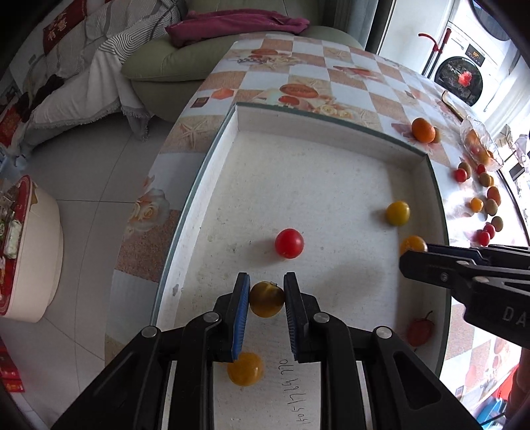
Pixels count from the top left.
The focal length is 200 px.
Could you tell me the width of the red tomato near <289, 243>? I need it in centimetres.

About 2.0 cm

Compute the depth of the white foam tray in camera coordinates. I need it in centimetres.

About 16.8 cm

Depth comparison between the dull yellow cherry tomato near <266, 299> and the red tomato near <289, 243>: which is farther?

The red tomato

